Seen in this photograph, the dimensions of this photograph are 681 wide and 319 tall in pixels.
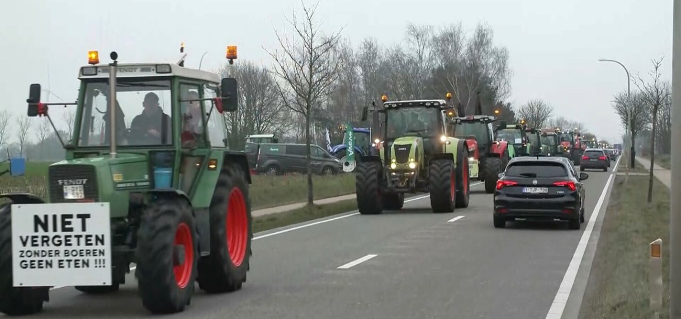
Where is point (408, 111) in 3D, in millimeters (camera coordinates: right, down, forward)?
(1830, -1292, 25094)

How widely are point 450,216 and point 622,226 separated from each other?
15.3 feet

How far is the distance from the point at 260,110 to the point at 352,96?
18.5 metres

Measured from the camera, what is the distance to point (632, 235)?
58.2 ft

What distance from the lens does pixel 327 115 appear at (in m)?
74.4

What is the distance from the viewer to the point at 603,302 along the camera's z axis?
10.1m

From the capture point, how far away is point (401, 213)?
24891 mm

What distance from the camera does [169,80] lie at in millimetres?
10273

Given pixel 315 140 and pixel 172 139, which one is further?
pixel 315 140

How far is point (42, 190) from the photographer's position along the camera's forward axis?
15.7 m

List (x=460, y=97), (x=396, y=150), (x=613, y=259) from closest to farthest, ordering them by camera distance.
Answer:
(x=613, y=259) < (x=396, y=150) < (x=460, y=97)

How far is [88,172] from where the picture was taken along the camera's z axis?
907 cm

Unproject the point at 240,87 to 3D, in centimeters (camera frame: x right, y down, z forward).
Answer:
(-539, -388, 5069)

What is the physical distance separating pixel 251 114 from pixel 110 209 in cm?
4712

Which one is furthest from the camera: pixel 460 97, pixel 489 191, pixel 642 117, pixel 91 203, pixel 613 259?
pixel 460 97

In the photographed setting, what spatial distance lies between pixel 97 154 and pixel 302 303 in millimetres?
2732

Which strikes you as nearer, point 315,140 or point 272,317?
point 272,317

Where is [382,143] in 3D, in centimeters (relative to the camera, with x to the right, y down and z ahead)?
(113, -42, 2505)

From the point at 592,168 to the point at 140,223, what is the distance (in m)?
55.7

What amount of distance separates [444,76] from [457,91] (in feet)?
26.1

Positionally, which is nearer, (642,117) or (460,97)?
(642,117)

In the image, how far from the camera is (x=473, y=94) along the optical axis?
72.8 meters

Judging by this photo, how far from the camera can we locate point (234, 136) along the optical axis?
3597cm
